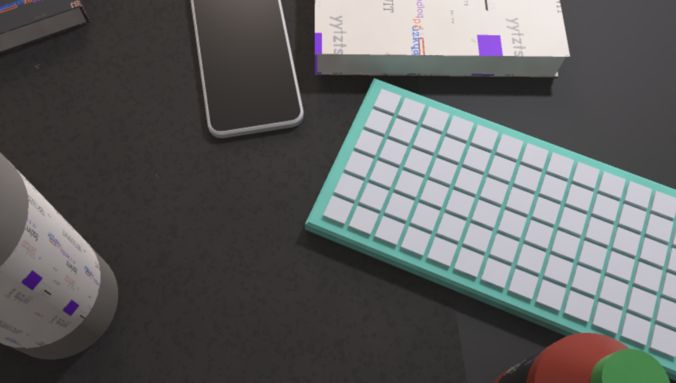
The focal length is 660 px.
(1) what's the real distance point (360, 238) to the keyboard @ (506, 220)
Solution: ~10.2cm
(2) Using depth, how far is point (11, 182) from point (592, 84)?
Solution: ~42.4cm
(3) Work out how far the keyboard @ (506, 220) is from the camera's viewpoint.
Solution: ~45.1cm
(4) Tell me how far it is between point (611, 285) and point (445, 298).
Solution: ~10.9cm
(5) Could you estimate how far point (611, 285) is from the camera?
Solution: ~43.5cm
